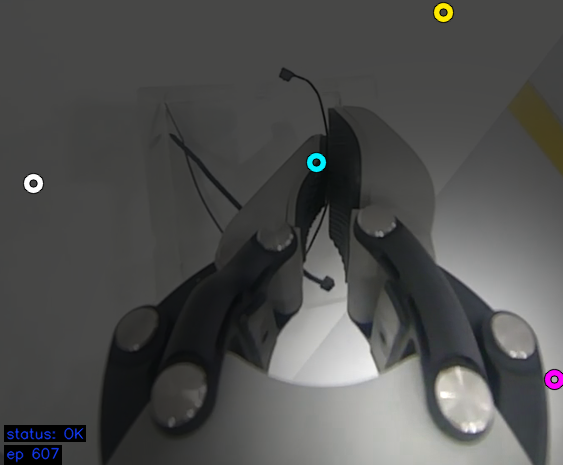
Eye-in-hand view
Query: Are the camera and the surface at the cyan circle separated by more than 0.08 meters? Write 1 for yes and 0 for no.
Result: 1
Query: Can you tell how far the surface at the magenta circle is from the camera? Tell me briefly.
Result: Approximately 1.101 meters.
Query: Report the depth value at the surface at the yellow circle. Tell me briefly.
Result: About 0.181 meters.
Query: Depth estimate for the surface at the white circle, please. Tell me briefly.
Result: The camera is 0.177 meters from the surface at the white circle.
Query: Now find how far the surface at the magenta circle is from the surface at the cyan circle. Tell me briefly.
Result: About 1.313 meters.
